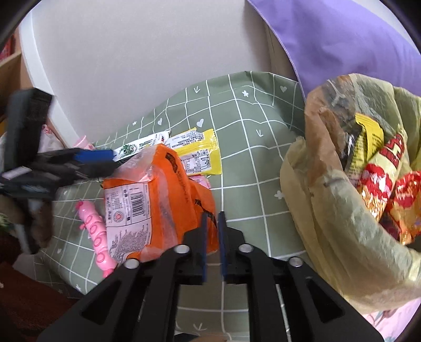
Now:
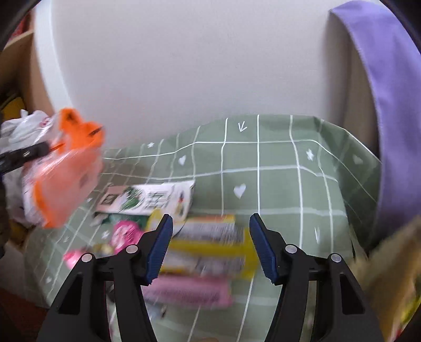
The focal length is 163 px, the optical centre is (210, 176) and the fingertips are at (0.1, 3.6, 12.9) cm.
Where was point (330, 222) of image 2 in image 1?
[268, 126]
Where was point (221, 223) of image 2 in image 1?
[187, 133]
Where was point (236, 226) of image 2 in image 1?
[197, 132]
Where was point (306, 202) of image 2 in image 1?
[244, 116]
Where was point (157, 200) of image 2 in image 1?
[146, 145]
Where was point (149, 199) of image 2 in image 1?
[140, 147]
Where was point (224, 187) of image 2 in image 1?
[190, 124]
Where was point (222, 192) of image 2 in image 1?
[189, 127]
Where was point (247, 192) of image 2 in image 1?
[205, 122]
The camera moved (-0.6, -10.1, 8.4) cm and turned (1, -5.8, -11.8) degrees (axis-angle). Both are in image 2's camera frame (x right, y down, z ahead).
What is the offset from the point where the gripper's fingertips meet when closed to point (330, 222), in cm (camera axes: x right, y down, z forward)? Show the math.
Match in image 1: (268, 126)
Lens distortion: too large to triangulate
Depth by eye: about 13.9 cm
Right of the camera: about 13.2 cm
Down from the camera: about 5.1 cm
From the fingertips = (right, down, depth) - fingertips = (13.2, 5.1, 13.9) - (0.1, 3.6, 12.9) = (13.1, 1.5, 1.0) cm
Between the fingers? no
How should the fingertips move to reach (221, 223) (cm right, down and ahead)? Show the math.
Match in image 1: (187, 133)
Lens distortion: small
With the camera's turn undone = (187, 133) rotated by (-1, 5.8, 11.8) degrees = (212, 134)
Parallax in y = 134 - 223 = -89 px
Pixels from centre = 134 - 176 = -42 px
Depth = (focal length * move down - pixels from centre * move ahead) / parallax = (163 * (-10.1) - (-42) * 8.4) / (-89) = (-1646.3 - (-352.8)) / (-89) = -1293.5 / (-89) = 14.5 cm
Right of the camera = (x - centre x) * depth / focal length = (221 - 210) * 14.5 / 163 = 1.0 cm
Down from the camera = (y - centre y) * depth / focal length = (223 - 176) * 14.5 / 163 = 4.2 cm
From the fingertips = (right, down, depth) - fingertips = (1.0, 4.2, 14.5) - (0.1, 3.6, 12.9) = (0.9, 0.6, 1.6) cm
Between the fingers? maybe
